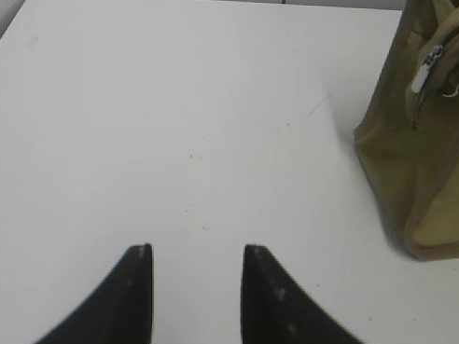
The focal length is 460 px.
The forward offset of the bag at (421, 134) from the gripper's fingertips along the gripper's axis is 25.5 cm.
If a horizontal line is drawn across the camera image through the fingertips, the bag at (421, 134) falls above it.
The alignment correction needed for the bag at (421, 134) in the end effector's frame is 18.5 cm right and 4.5 cm down.
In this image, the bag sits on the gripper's right.
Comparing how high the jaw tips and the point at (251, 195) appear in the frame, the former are lower.
